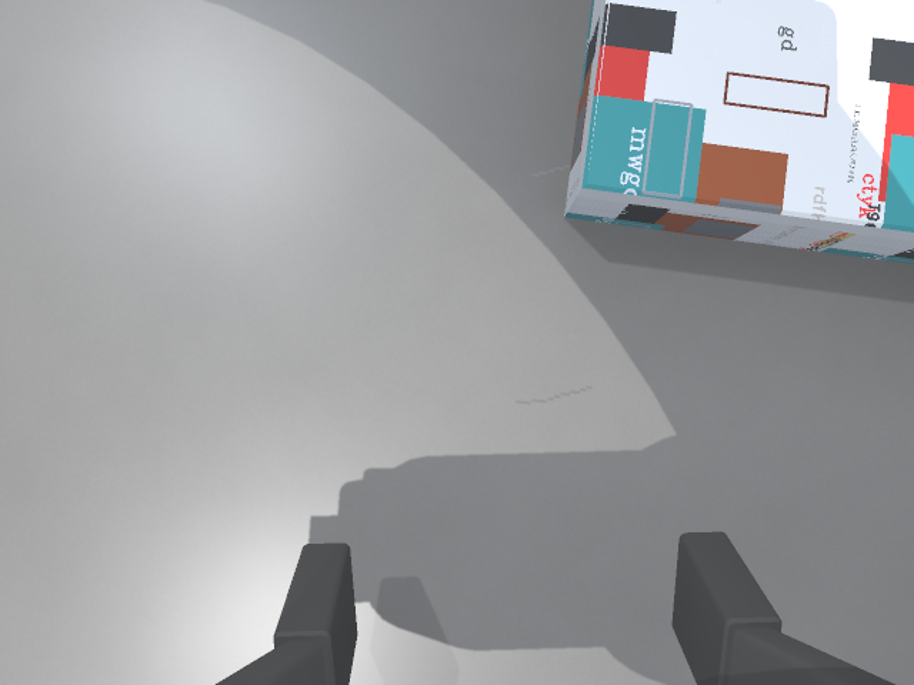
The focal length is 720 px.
### I want to know the distance between the gripper fingertips and the surface at (566, 340). [cm]
Measured at the fingertips, my distance to the surface at (566, 340) is 5.8 centimetres.

### Determine the axial distance between the fingertips and the surface at (777, 106). [cm]
Along the tool axis, the surface at (777, 106) sits beyond the tool tip by 3.5 centimetres.

### left or right of the jaws: the surface at (777, 106)
Relative to the gripper, the surface at (777, 106) is on the right.

### The surface at (659, 211) within 3.8 centimetres of the fingers' ends?
No.

### up or down in the cam view to aim at the surface at (777, 106)
The gripper, to aim squarely at the surface at (777, 106), must move in the image up.

